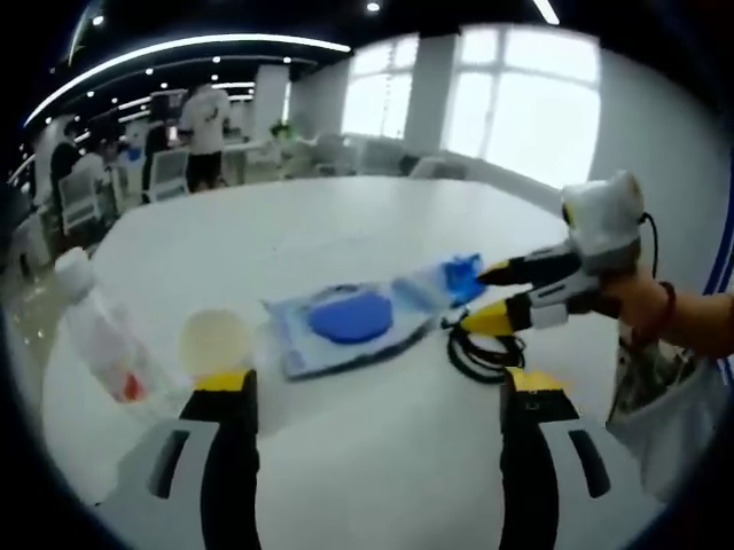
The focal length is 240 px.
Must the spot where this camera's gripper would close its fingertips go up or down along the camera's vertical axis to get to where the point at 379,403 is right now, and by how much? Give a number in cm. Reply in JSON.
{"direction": "down", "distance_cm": 7.9}

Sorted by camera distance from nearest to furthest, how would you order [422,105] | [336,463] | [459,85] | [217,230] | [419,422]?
[336,463] → [419,422] → [217,230] → [459,85] → [422,105]

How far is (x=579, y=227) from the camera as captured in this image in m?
0.136

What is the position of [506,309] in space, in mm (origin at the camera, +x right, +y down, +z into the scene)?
(106, 33, 178)

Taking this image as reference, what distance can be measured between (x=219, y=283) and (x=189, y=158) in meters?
2.331

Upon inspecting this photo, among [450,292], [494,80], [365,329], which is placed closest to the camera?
[365,329]

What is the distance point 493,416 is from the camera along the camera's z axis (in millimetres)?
200

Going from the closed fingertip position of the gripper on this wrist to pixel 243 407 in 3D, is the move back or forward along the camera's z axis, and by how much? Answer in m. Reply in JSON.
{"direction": "back", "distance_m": 0.054}

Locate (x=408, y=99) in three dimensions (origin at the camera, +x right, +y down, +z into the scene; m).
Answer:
(0.431, -2.282, 2.674)

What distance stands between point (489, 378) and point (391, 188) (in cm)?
87.2

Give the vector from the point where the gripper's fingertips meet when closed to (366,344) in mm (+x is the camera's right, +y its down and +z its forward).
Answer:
(-9, 33, 138)

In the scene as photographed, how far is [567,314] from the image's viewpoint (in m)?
0.147

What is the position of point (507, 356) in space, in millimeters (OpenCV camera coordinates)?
(161, 108, 255)

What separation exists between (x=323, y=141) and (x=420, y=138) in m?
1.204

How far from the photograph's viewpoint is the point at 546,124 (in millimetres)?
1527

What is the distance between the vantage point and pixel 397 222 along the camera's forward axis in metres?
0.630

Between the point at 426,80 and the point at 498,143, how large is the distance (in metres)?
1.323

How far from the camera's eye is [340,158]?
8.377 ft

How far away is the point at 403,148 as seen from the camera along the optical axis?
238.0 centimetres

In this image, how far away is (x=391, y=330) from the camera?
284 millimetres

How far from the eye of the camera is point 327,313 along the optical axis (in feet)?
0.965

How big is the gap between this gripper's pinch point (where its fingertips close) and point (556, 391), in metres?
0.094

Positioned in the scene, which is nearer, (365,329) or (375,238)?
(365,329)

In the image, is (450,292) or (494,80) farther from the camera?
(494,80)

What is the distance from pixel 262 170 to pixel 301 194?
7.038 feet

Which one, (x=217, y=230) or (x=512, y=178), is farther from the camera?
(x=512, y=178)

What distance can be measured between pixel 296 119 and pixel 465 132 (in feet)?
15.851
